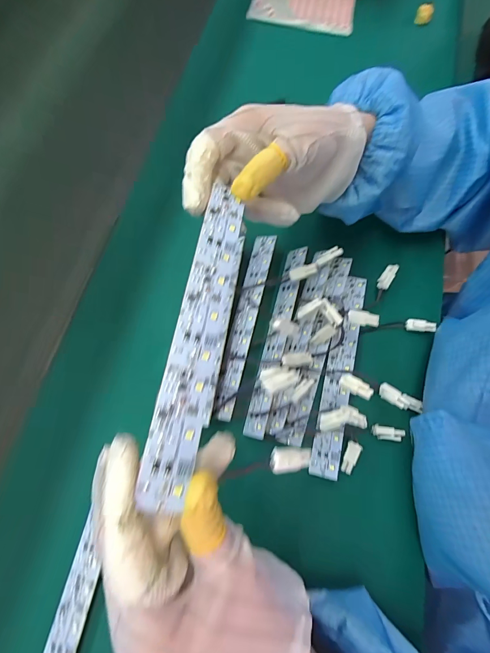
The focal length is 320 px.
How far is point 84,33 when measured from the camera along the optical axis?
495 millimetres

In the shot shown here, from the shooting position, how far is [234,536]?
0.154m

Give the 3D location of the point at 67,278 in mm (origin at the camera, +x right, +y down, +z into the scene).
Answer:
(-278, -76, 505)

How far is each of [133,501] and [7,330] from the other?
48.4 centimetres

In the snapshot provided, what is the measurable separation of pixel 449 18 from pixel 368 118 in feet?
1.362

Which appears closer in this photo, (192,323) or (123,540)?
(123,540)

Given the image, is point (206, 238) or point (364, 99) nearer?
point (206, 238)

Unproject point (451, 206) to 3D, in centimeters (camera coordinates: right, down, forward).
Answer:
(20.1, -11.7, 31.5)

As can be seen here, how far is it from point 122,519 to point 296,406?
0.184 metres

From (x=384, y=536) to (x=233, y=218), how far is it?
0.933ft

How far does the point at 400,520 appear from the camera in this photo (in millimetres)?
277

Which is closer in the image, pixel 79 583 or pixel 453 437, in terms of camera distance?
pixel 453 437

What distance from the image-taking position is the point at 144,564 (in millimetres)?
130

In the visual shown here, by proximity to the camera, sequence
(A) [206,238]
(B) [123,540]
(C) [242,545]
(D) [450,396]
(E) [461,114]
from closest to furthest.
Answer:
(B) [123,540] < (C) [242,545] < (A) [206,238] < (D) [450,396] < (E) [461,114]

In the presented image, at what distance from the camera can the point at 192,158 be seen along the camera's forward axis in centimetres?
20.8

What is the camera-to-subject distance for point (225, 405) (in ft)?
0.939

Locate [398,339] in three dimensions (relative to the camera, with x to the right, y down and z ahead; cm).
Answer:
(16.2, 1.4, 34.0)

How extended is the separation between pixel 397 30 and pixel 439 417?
58.0cm

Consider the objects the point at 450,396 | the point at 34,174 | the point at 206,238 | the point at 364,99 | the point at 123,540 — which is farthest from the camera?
the point at 34,174

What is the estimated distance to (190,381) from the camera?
0.534 ft

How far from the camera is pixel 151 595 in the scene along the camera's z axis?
0.413 feet

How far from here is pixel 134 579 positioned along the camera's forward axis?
0.127 m

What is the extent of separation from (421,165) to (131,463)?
310mm
